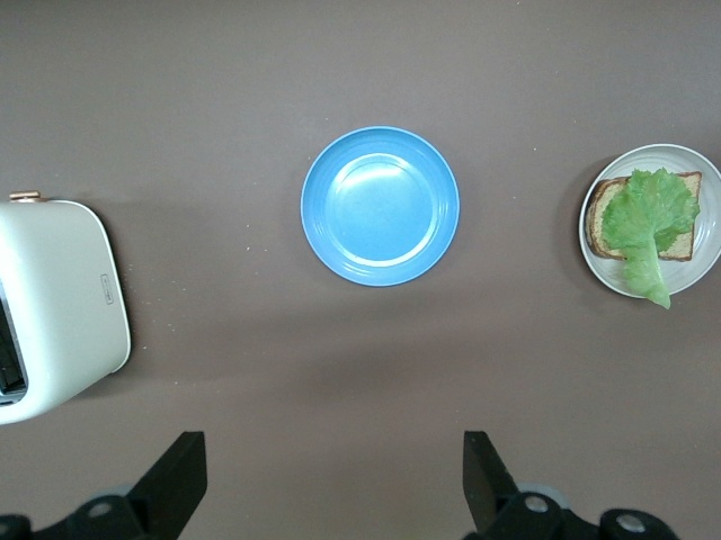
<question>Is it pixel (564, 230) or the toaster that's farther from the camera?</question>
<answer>Pixel (564, 230).</answer>
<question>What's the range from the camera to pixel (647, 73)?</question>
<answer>0.550 m.</answer>
